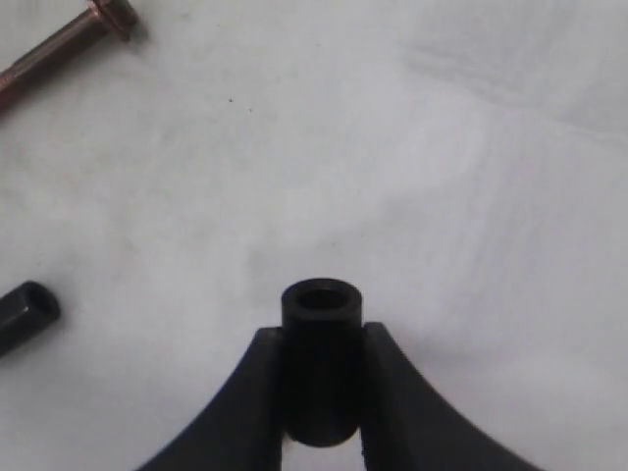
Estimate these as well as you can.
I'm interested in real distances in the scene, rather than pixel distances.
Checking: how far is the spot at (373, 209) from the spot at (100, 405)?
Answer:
Around 124 millimeters.
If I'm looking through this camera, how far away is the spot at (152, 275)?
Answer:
Around 175 millimeters.
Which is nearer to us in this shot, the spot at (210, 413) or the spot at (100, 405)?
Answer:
The spot at (210, 413).
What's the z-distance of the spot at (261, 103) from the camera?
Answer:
Around 170 millimeters.
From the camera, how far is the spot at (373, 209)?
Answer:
Around 177 millimeters.
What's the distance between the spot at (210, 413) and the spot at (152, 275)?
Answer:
Around 104 millimeters.
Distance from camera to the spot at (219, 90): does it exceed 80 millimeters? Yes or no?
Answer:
Yes.
